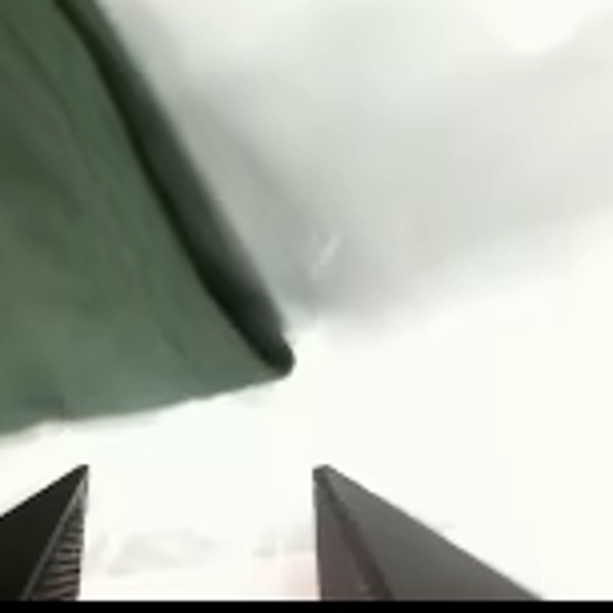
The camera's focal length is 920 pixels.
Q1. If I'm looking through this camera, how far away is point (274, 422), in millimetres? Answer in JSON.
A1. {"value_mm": 226}

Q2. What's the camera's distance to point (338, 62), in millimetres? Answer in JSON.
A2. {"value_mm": 167}

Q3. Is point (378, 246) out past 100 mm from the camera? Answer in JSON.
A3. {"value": true}

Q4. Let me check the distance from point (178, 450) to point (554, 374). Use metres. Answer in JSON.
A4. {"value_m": 0.103}

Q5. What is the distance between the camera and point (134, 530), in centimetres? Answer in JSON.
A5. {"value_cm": 27.3}

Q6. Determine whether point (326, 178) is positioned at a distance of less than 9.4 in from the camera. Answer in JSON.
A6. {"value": true}

